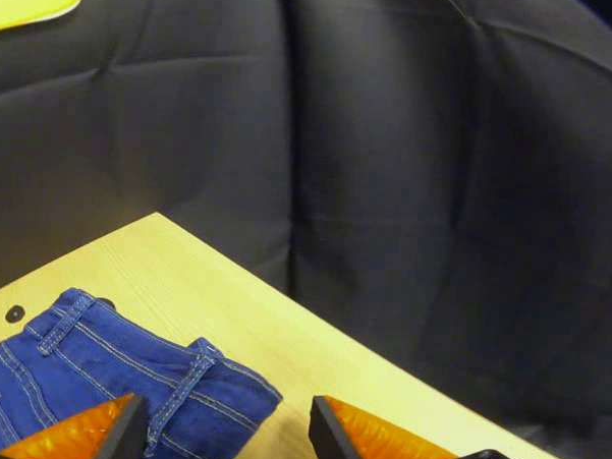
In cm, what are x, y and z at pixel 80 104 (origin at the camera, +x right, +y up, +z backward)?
(-20.0, 14.7, -23.5)

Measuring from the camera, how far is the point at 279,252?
61.5cm

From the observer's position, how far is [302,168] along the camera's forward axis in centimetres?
56.3

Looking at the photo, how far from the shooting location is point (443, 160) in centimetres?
48.1

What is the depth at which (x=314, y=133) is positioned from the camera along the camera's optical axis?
1.745 ft

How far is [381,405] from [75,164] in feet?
1.228

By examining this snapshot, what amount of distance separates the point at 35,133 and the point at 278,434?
35.1 centimetres

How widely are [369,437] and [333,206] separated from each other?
0.493m

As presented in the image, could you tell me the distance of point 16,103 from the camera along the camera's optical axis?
0.179m

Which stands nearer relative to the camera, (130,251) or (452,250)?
(130,251)

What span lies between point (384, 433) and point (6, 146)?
35.4 cm

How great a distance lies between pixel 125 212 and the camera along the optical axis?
0.352m

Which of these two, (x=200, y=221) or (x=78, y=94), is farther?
(x=200, y=221)

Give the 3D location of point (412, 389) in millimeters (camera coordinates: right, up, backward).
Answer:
(94, -137, -223)

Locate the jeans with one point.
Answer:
(120, 375)

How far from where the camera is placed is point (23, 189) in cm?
22.5

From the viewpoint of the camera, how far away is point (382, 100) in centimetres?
48.0

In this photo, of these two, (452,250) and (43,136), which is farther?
(452,250)
